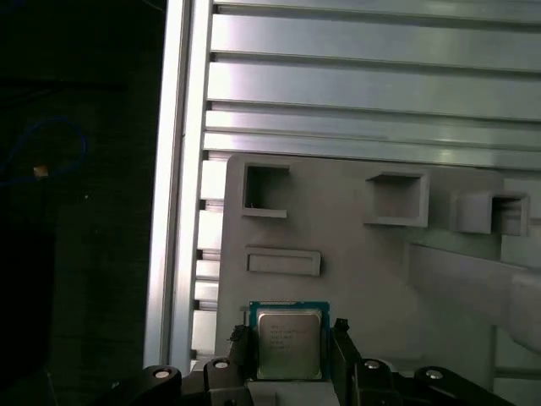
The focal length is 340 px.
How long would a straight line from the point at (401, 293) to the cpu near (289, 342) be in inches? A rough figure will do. 6
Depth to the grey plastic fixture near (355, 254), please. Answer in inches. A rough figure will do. 10
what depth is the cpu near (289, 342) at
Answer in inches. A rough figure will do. 6
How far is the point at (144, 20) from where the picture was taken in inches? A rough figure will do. 45
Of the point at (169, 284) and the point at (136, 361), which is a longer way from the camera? point at (136, 361)
